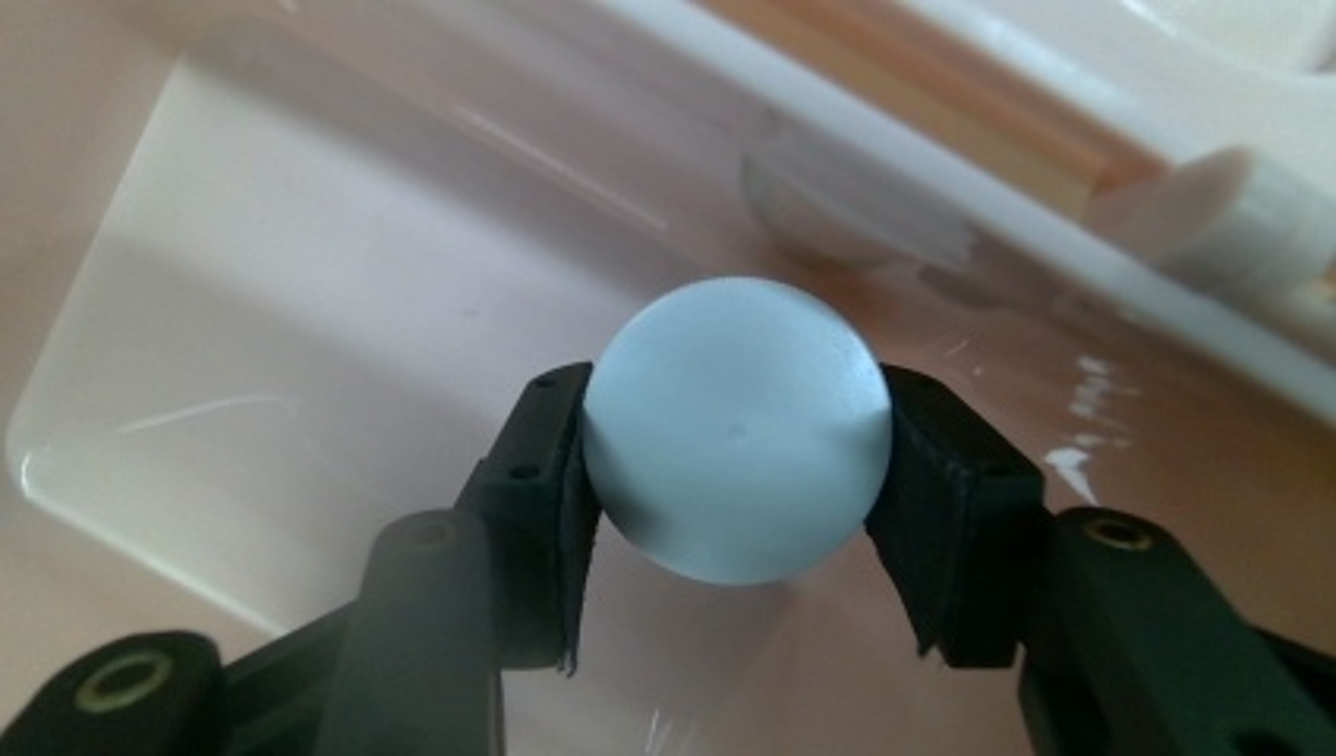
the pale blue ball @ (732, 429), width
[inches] Roughly 1.5 in
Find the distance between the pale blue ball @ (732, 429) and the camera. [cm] Roughly 8.6 cm
